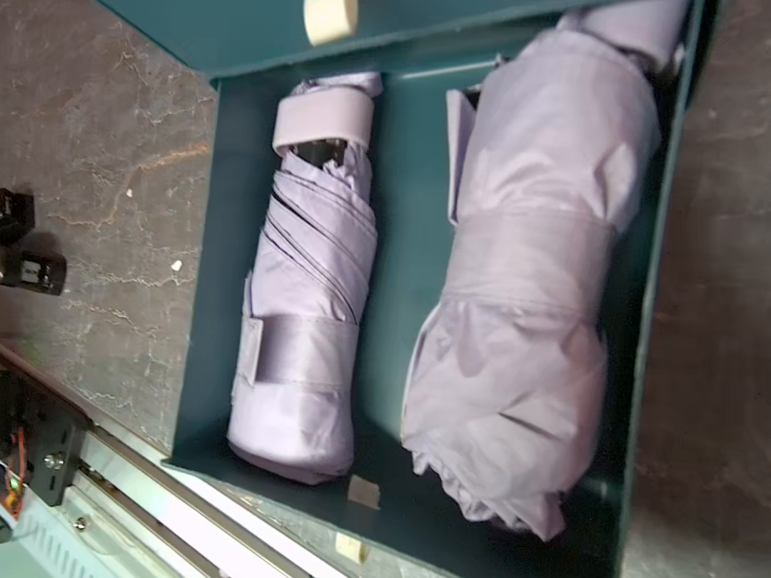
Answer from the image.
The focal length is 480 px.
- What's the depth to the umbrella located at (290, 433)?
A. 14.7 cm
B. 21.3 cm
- B
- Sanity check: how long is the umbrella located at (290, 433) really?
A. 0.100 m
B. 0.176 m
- B
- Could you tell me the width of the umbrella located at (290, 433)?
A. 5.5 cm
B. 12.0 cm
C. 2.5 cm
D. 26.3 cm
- A
